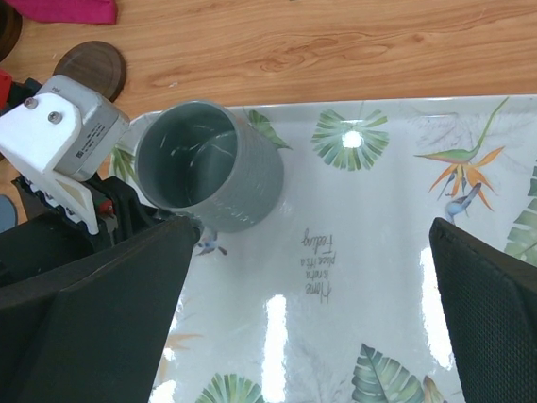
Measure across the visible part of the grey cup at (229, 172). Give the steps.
True size: about 12.3 cm
Edge pixels: (141, 138), (279, 192)
Size in pixels = sqrt((279 - 141)^2 + (192 - 138)^2) = 148 px
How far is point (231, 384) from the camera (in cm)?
34.8
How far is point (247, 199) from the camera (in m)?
0.33
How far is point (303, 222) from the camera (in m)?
0.37
